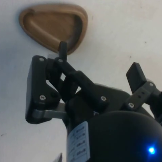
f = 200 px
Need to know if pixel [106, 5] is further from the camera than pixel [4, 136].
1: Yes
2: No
2
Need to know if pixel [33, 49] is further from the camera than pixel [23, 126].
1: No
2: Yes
1
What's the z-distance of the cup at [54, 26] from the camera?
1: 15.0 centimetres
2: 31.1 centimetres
2
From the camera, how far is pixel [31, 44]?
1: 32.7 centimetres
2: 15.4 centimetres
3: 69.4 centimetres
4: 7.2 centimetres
1
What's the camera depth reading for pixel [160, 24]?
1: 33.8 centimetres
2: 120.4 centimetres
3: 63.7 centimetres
1
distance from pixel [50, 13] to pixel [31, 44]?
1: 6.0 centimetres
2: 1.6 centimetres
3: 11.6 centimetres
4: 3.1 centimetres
1
